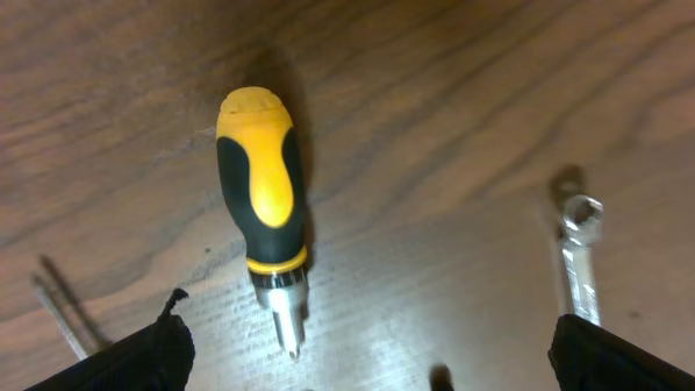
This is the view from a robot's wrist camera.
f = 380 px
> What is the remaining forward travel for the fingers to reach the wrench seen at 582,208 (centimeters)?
about 8.4 cm
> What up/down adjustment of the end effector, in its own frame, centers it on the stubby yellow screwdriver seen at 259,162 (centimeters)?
up: 3.2 cm
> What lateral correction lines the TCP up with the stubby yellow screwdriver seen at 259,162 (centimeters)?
left: 3.7 cm
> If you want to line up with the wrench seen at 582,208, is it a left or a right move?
right
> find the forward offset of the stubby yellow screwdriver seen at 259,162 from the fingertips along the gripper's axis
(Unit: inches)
about 2.0 in
